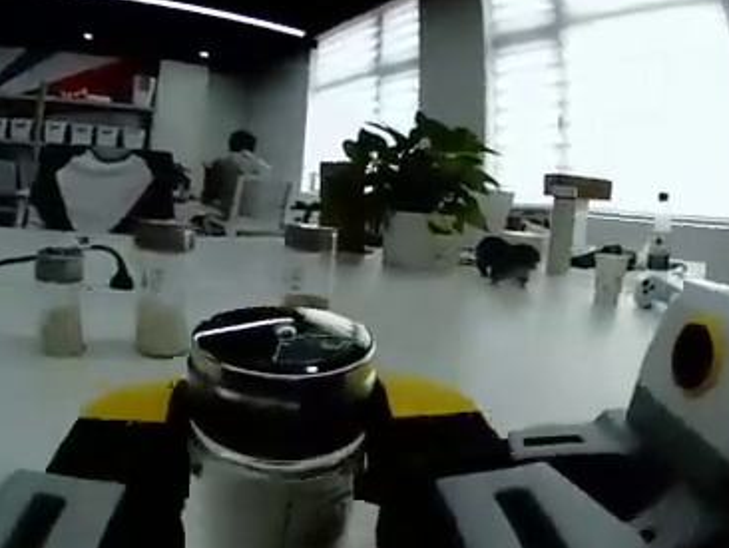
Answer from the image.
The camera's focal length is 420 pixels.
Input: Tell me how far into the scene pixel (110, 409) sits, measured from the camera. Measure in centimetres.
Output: 8.3
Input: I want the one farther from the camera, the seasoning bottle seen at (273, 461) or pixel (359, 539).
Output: pixel (359, 539)
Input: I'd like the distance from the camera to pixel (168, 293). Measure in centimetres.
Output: 32.8
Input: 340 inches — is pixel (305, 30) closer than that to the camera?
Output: yes
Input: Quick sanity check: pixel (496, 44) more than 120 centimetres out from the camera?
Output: yes
